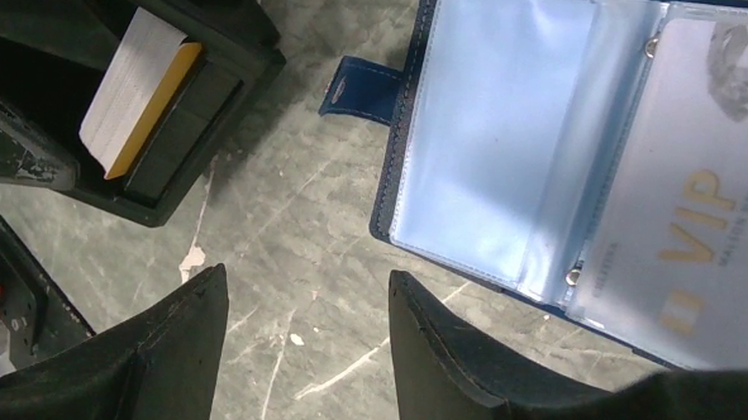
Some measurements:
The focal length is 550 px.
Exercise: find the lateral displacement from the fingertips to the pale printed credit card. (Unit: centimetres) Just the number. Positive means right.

+10.9

